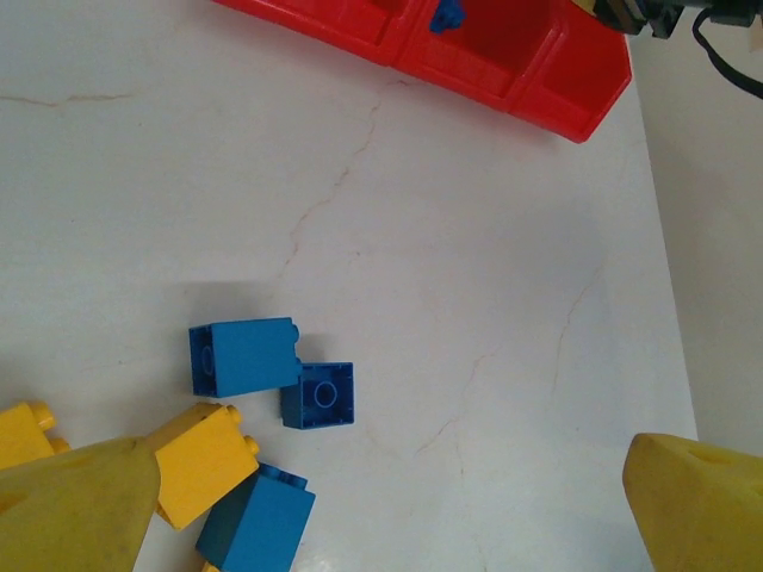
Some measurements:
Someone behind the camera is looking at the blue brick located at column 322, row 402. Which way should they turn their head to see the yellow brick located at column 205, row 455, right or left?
Left.
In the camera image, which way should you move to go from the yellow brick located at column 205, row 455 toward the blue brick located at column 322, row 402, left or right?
Right.
